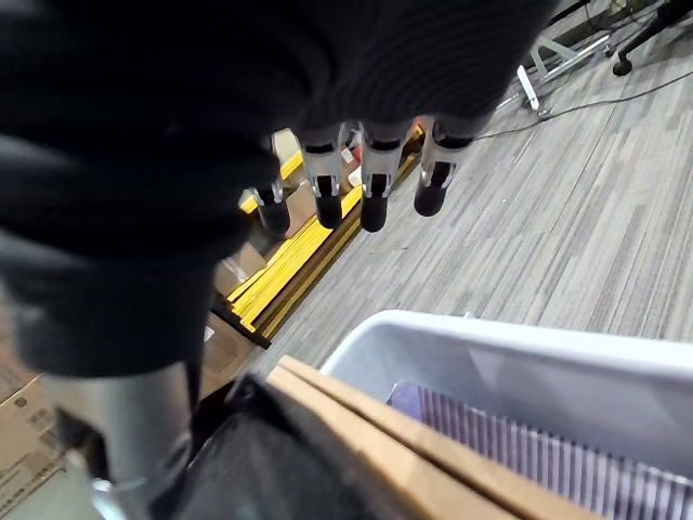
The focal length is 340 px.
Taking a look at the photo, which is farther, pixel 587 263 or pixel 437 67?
pixel 587 263

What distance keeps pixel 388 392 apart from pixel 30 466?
1.305m

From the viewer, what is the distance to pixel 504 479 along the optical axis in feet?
0.381

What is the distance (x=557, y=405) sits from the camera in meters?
0.214

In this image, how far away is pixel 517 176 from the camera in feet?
4.200

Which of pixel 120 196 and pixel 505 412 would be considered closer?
pixel 120 196

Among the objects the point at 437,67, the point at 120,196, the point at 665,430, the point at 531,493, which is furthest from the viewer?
the point at 665,430

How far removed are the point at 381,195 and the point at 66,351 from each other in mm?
141

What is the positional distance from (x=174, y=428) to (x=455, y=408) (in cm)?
24.3

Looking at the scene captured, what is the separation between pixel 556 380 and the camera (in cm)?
20.7

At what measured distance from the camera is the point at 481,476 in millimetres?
120

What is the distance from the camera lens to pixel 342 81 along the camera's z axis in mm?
70

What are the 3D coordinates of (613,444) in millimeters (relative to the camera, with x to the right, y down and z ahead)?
(163, 96, 195)

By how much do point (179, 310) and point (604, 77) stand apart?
2.006 meters

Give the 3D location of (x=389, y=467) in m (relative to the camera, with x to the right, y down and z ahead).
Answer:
(0.026, 0.081, 0.146)

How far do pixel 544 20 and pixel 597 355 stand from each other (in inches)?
6.95

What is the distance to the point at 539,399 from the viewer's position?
0.727 feet

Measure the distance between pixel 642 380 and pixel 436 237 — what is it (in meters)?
1.179

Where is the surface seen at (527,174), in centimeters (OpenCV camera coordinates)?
(71.7, -37.0, 123.9)

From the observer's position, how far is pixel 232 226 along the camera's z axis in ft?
0.244

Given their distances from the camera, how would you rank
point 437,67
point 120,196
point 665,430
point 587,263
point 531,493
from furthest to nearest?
point 587,263 > point 665,430 > point 531,493 > point 437,67 > point 120,196

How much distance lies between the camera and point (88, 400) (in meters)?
0.072

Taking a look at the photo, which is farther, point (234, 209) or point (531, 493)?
point (531, 493)
